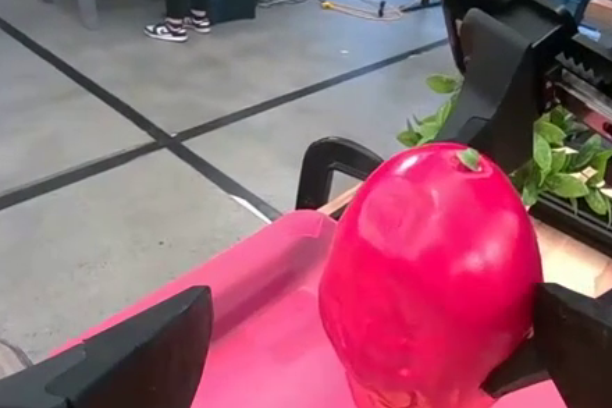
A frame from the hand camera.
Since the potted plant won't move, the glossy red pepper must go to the right in the image to meet it.
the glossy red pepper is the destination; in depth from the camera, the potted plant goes closer
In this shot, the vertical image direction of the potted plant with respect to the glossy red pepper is up.
